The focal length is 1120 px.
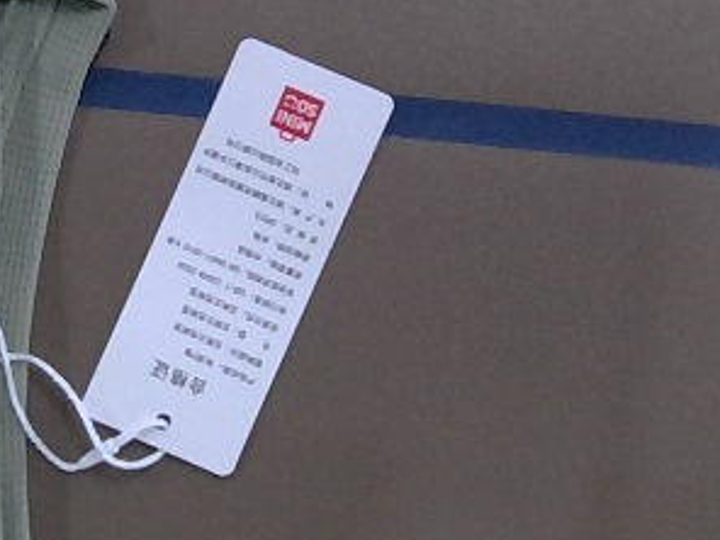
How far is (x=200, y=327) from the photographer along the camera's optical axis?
0.881ft

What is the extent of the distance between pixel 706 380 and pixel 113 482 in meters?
0.143

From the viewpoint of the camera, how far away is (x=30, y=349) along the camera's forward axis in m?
0.266

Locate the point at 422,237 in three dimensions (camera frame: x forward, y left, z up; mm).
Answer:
(272, -15, 8)

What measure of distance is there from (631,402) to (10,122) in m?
0.162

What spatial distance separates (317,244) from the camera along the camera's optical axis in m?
0.271

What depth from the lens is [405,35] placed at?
0.273m

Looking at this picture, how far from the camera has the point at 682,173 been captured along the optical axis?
0.905 ft

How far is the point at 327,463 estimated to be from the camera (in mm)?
270

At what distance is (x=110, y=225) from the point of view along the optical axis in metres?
0.268

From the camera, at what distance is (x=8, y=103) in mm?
265

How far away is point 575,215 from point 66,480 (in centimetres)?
13.8

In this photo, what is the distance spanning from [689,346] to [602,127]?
5.5 centimetres

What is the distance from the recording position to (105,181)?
26.9 cm

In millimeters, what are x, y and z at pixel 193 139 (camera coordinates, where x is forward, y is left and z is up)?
(270, 40, 32)

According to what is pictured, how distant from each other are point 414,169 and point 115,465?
0.101 metres

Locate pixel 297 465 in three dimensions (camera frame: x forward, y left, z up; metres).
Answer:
(0.269, 0.015, -0.047)

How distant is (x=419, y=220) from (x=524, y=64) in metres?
0.044
